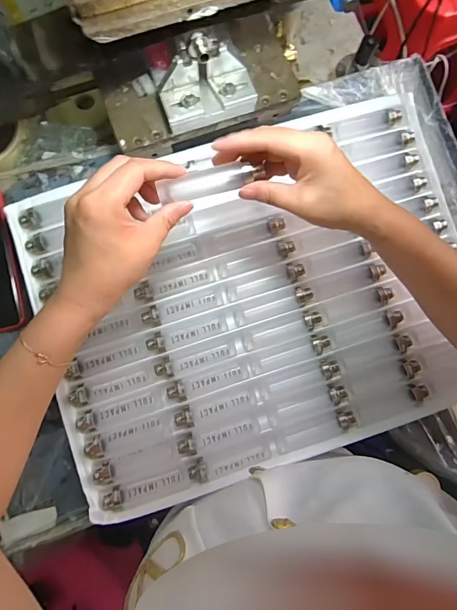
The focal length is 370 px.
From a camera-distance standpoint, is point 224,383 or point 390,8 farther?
point 390,8

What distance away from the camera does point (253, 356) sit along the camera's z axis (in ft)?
1.283

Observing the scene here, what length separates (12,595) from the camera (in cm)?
24.0

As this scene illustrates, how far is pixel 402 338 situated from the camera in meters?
0.391

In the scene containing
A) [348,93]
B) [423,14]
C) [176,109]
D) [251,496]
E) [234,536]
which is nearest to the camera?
[234,536]

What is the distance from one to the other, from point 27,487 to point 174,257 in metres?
0.280

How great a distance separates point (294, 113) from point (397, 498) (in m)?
0.407

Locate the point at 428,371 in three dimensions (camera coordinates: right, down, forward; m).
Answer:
(0.212, 0.070, 0.391)

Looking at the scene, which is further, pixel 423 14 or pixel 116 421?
pixel 423 14

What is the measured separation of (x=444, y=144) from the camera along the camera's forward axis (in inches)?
17.20

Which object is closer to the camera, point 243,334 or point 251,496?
point 251,496

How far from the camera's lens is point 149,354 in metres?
0.390

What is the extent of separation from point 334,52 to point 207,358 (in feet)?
1.525

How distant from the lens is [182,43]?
32.4cm

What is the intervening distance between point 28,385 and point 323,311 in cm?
27.6

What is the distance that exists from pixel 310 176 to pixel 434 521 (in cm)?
24.6

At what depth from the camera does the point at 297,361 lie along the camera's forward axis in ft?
1.292

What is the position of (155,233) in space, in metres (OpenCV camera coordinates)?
(-0.054, -0.053, 0.276)

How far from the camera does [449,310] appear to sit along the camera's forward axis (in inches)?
12.64

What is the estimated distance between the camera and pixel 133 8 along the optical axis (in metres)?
0.289

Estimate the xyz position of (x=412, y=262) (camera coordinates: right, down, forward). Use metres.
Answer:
(0.153, -0.035, 0.303)

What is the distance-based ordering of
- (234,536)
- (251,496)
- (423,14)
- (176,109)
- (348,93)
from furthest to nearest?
(423,14) → (348,93) → (176,109) → (251,496) → (234,536)

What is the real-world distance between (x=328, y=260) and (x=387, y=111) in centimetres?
18.5
